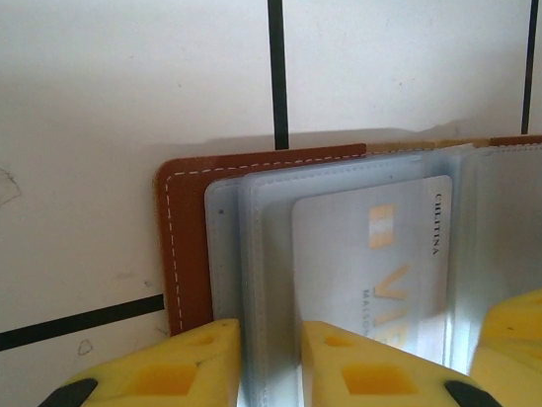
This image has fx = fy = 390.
- Pick the nearer of the surface at (40,221) and the surface at (461,59).
- Closer: the surface at (40,221)
- is the surface at (61,74) nearer to camera compared to the surface at (411,118)
Yes or no?
- yes
- What is the distance between the surface at (40,221) and the surface at (521,281), measured point to point? Answer in millimeters.
- About 152 mm.
- distance from camera to the surface at (280,51)? Answer in millimeters.
- The camera is 94 mm from the surface at (280,51).
- Is the surface at (196,14) more remote from the camera than the surface at (521,281)? Yes or no?
- no
- Any idea how far the surface at (196,14) is from the surface at (411,118)? Answer in millimeters.
- ~68 mm
